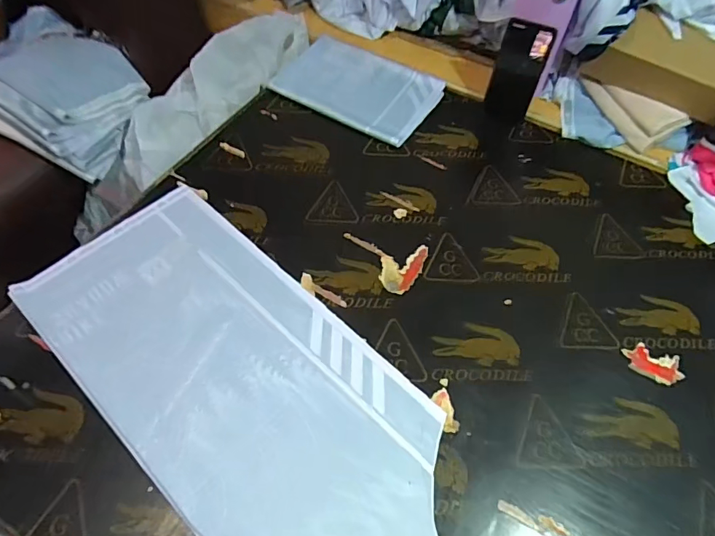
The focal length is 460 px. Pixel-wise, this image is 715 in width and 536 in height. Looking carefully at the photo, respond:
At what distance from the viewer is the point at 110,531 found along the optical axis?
46.5cm

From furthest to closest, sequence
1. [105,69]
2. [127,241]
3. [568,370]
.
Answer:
[105,69]
[127,241]
[568,370]

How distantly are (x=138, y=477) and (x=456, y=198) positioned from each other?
0.56 metres

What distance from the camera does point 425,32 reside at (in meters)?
0.90

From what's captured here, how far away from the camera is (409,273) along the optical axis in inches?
25.32

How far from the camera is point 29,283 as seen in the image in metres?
0.61

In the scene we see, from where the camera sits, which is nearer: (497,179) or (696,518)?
(696,518)

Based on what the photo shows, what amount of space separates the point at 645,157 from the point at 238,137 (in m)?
0.69

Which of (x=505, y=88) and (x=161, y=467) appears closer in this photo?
(x=161, y=467)

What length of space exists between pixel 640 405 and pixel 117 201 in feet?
3.10

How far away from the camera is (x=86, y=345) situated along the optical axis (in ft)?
1.87

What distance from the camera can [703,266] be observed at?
65.6 cm

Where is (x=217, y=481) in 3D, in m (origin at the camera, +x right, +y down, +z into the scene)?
(-0.146, 0.225, 0.491)

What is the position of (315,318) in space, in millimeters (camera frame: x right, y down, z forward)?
(-54, 65, 599)

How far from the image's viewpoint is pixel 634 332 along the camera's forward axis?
1.981 ft

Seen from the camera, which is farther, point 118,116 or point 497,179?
point 118,116

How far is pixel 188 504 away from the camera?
0.48 m

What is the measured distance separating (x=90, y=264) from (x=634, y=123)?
86.0 cm

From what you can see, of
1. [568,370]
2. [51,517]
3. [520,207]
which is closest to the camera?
[51,517]

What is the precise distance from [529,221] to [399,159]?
0.23 metres

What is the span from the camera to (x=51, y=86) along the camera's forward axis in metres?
0.81

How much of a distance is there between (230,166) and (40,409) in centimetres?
41.2

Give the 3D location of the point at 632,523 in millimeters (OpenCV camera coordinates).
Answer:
(291, 270, 478)
